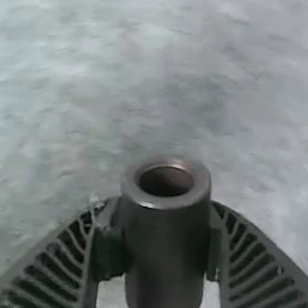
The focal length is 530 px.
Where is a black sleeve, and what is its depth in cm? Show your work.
Location: (166, 249)
Edge pixels: (121, 240), (209, 243)
Span in pixels = sqrt((209 - 121)^2 + (243 - 240)^2) = 88 px
Actual span ≈ 2.0 cm
Depth = focal length * actual span / span in pixels = 530 * 2.0 / 88 = 12.0 cm
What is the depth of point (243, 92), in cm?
26.0
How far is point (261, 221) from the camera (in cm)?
23.1
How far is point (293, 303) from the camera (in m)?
0.094
